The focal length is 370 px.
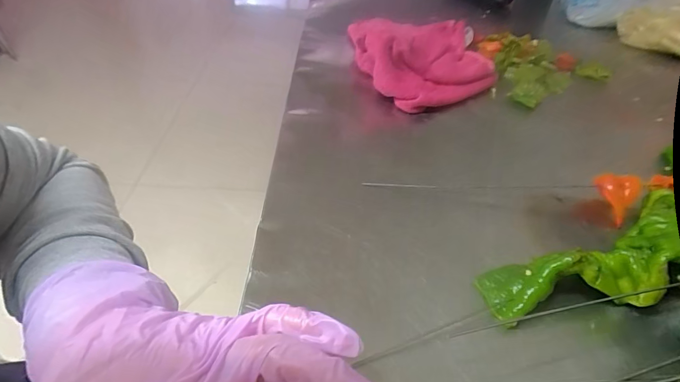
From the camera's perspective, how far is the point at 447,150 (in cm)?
32.5

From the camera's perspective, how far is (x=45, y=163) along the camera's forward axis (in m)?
0.284

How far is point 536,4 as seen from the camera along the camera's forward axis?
2.270 ft

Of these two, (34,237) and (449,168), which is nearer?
(34,237)

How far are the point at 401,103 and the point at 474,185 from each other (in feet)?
0.381

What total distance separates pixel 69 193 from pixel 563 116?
1.453 feet

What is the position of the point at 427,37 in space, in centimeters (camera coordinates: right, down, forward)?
(10.4, -18.2, 44.4)

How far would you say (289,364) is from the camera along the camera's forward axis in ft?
0.462

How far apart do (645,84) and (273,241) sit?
1.493ft

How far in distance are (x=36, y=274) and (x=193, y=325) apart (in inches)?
4.24

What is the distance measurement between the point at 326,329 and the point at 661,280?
19.3 centimetres

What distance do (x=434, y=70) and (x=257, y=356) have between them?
1.113ft

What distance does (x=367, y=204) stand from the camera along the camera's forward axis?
284 millimetres

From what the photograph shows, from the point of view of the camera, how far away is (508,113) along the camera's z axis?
1.237ft

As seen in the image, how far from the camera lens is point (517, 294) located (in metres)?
0.220

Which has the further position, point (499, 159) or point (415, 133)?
point (415, 133)

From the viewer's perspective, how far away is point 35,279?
0.205m

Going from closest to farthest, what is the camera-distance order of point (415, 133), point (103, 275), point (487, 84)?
point (103, 275), point (415, 133), point (487, 84)

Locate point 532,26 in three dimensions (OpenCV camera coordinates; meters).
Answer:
(0.370, -0.316, 0.718)

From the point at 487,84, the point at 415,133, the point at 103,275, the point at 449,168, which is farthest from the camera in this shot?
the point at 487,84

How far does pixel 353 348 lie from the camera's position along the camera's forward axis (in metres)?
0.160

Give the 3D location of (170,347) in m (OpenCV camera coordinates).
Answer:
(-0.072, 0.066, 0.158)
